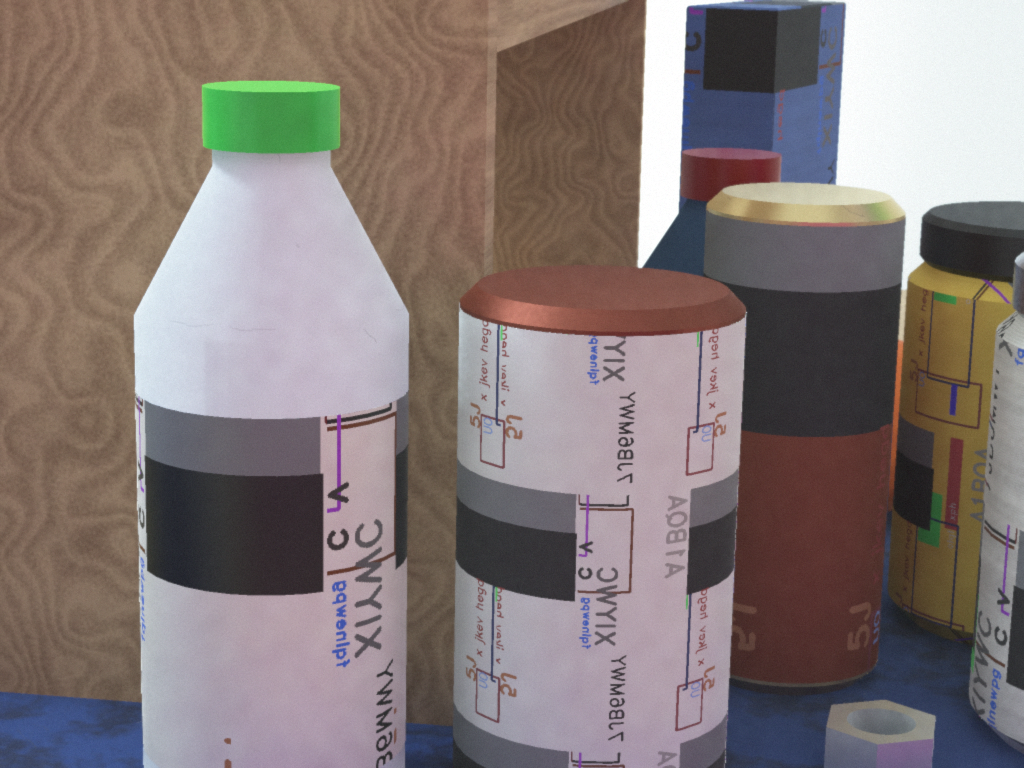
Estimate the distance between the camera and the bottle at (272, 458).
0.43 metres
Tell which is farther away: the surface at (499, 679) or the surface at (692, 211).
the surface at (692, 211)
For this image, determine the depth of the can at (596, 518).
0.44 metres
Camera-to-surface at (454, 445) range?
0.51 metres
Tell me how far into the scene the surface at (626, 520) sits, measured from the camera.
0.44 metres
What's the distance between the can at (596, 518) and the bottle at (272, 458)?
0.07 metres
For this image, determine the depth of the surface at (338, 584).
0.44 metres
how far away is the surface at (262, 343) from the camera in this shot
0.43 metres
